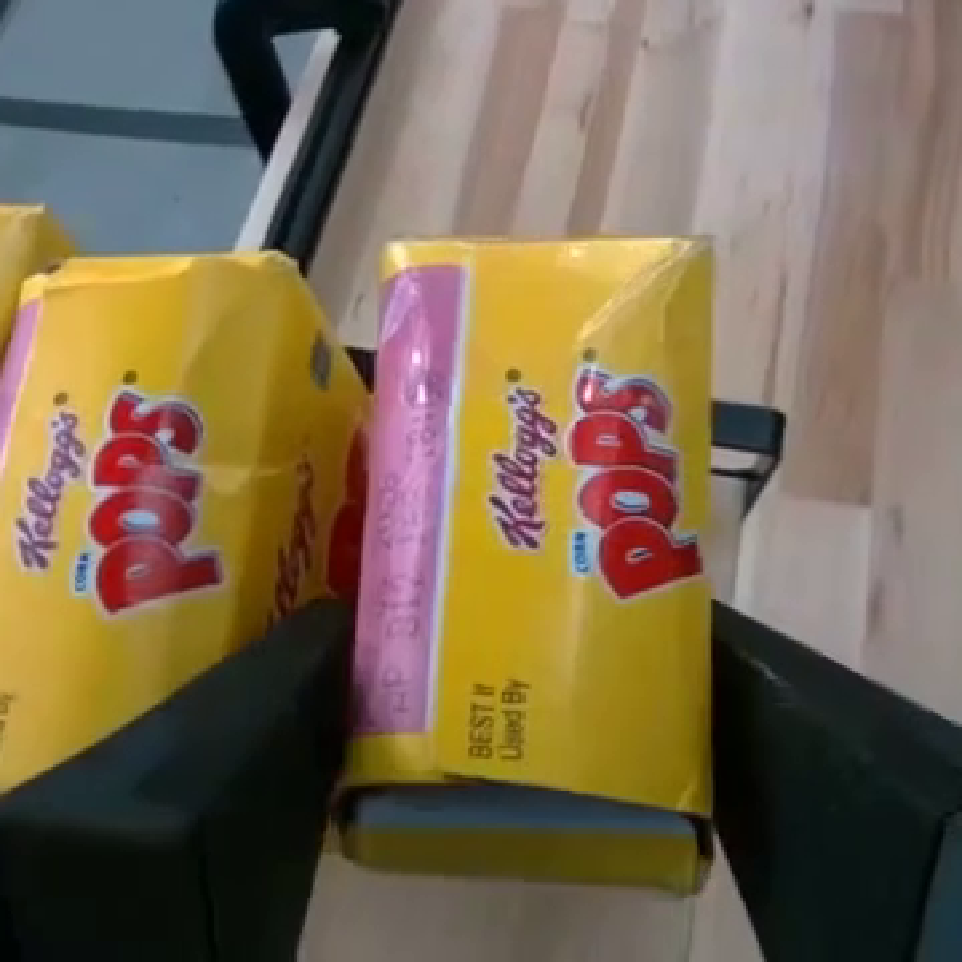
Sharing only one half of the picture, left or right, which half would mostly show the yellow box seen at <161, 517>?
Answer:
Left
Which half of the photo could be discarded by mistake without losing the yellow box seen at <161, 517>, left or right?
Answer:
Right
